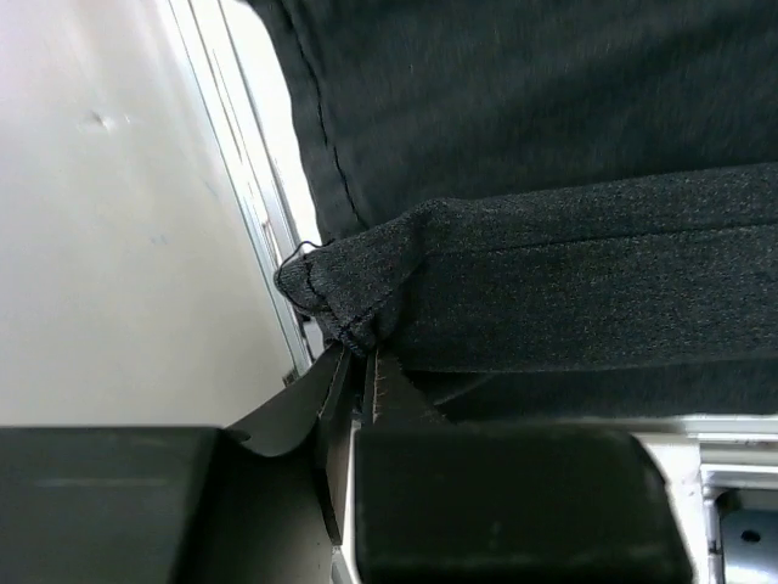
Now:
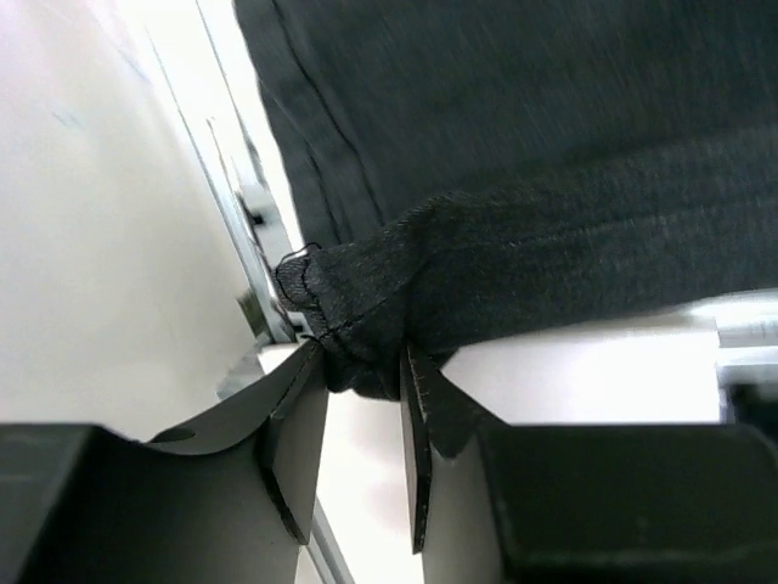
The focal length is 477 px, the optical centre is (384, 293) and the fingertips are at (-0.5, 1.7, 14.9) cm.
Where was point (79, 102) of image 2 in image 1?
[168, 225]
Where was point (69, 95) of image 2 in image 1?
[162, 221]
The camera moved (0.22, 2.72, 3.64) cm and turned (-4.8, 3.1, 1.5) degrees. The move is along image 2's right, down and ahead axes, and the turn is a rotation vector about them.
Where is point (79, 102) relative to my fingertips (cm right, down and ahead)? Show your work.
Match in image 1: (168, 225)
Lens distortion: small
Without the rotation = (168, 225) rotated by (4.8, -3.1, -1.5) degrees = (130, 188)
Parallax in y = 188 - 102 = 86 px
Pixels from centre = 188 - 293 = -105 px
Depth = (focal length * move down - pixels from centre * move ahead) / parallax = (477 * 2.72 - (-105) * 3.64) / 86 = (1297.44 - (-382.2)) / 86 = 1679.64 / 86 = 19.5 cm
Right of the camera ~ -12.8 cm
Down from the camera ~ -7.9 cm
Offset = (right, down, depth) - fingertips = (-12.8, -7.9, 19.5) - (-0.5, 1.7, 14.9) = (-12.3, -9.6, 4.6) cm
If I closed now, would that point be between the fingertips? no
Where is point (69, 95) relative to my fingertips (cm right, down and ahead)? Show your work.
Match in image 1: (162, 221)
Lens distortion: small
Without the rotation = (162, 221) rotated by (4.8, -3.1, -1.5) degrees = (123, 183)
Parallax in y = 183 - 95 = 88 px
Pixels from centre = 183 - 293 = -110 px
Depth = (focal length * move down - pixels from centre * move ahead) / parallax = (477 * 2.72 - (-110) * 3.64) / 88 = (1297.44 - (-400.4)) / 88 = 1697.84 / 88 = 19.3 cm
Right of the camera ~ -13.1 cm
Down from the camera ~ -8.2 cm
Offset = (right, down, depth) - fingertips = (-13.1, -8.2, 19.3) - (-0.5, 1.7, 14.9) = (-12.6, -9.9, 4.4) cm
If I closed now, would that point be between the fingertips? no
